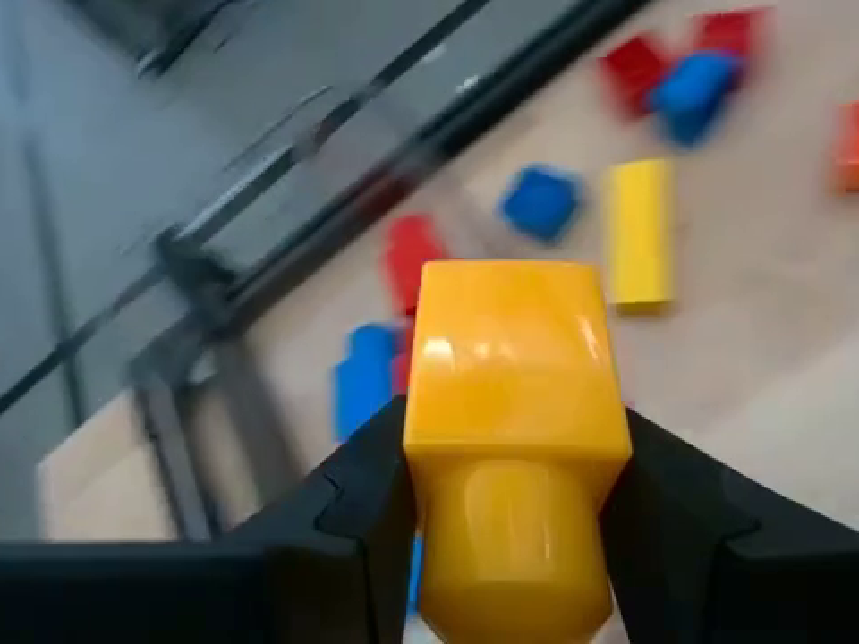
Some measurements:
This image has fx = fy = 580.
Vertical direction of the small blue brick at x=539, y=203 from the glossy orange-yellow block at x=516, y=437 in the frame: up
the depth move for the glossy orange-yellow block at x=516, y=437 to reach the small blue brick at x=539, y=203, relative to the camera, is farther
